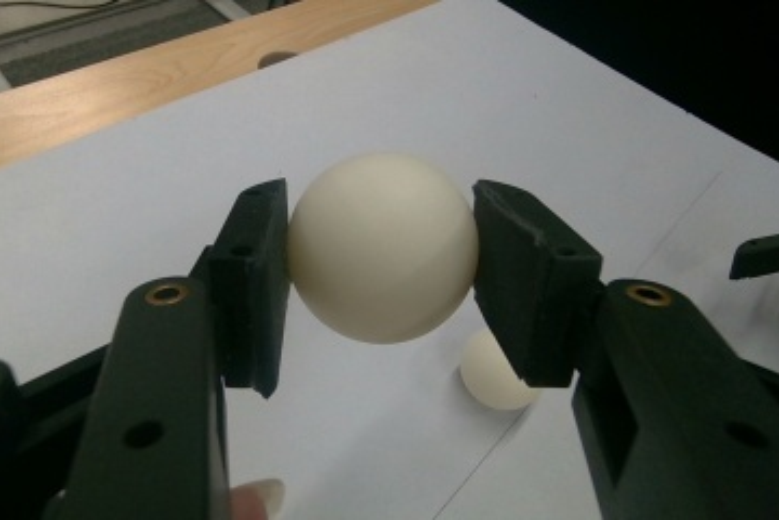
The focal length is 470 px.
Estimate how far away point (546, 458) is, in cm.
22.4
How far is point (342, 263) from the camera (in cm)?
10.1
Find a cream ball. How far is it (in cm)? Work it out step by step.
Position in the image: (381, 248)
Edge pixels: (288, 249), (477, 249)
Span in the image = 477 - 288 = 189 px
Actual span ≈ 4.3 cm
Distance from the camera = focal length × actual span / span in the image = 470 × 4.3 / 189 = 10.7 cm
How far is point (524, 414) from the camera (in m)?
0.23
